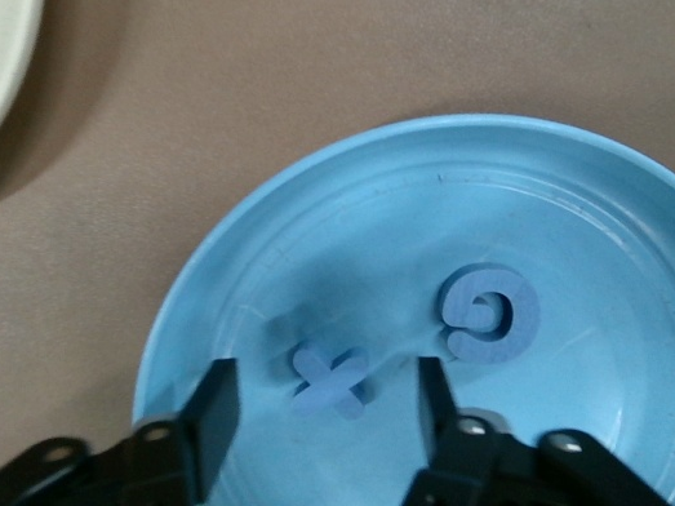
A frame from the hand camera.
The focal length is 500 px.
I'd like the distance from the camera to the blue plate near (640,209).
(a) 3in
(b) 6in
-> b
How far sideways must you move the gripper to be aligned with the blue plate near (640,209)?
(a) right by 4in
(b) left by 4in
-> a
How much do I need to move up or down, in my own frame, to center the gripper on the blue plate near (640,209)?
(a) up by 2in
(b) down by 2in
-> a
